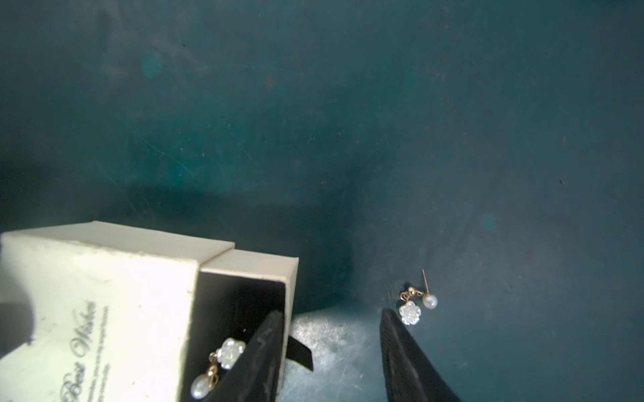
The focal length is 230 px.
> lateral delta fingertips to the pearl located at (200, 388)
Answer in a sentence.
Centering the tool tip on the pearl located at (200, 388) calls for a sideways translation of 5.3 centimeters to the left.
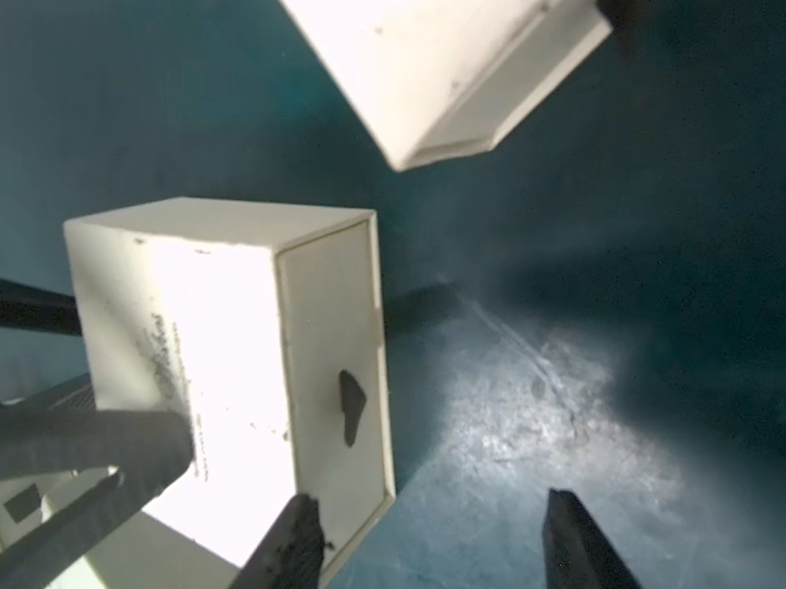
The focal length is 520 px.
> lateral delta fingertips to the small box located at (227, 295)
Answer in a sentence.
Centering the tool tip on the small box located at (227, 295) calls for a sideways translation of 4.0 centimeters to the left.
